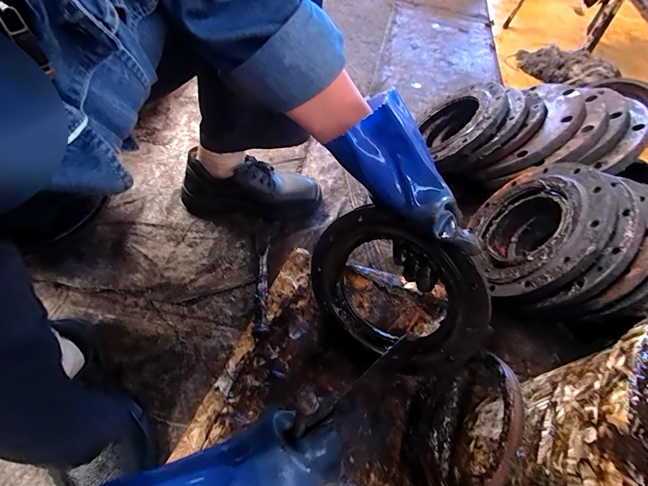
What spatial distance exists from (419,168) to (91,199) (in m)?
0.500

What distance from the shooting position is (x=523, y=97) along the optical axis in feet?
2.115

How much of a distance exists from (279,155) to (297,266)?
0.290 meters

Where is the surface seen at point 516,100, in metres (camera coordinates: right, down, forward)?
(0.364, -0.269, 0.632)

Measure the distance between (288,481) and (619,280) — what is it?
0.449 m

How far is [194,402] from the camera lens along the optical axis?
0.471m

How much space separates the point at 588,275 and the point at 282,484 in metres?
0.431

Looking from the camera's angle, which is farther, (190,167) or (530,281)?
(190,167)

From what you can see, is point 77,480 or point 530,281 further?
point 530,281

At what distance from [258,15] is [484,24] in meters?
1.265

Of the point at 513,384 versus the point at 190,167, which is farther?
the point at 190,167

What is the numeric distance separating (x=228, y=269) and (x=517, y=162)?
0.546m

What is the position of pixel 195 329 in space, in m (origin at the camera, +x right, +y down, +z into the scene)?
(-0.200, 0.135, 0.522)

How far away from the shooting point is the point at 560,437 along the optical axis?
0.878 ft

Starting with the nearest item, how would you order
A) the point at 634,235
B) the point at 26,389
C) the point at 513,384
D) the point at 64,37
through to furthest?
the point at 64,37, the point at 26,389, the point at 513,384, the point at 634,235

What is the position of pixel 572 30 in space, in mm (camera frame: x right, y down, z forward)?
(936, -800, 1261)

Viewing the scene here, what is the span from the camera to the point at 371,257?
0.615 m

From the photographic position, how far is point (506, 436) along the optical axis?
0.317 meters

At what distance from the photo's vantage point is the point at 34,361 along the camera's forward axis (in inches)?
10.32

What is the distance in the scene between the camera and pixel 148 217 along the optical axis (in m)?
0.621

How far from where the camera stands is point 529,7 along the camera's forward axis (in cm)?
137.2

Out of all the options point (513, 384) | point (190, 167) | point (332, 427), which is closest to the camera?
point (332, 427)

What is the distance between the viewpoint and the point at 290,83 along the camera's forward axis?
324 millimetres
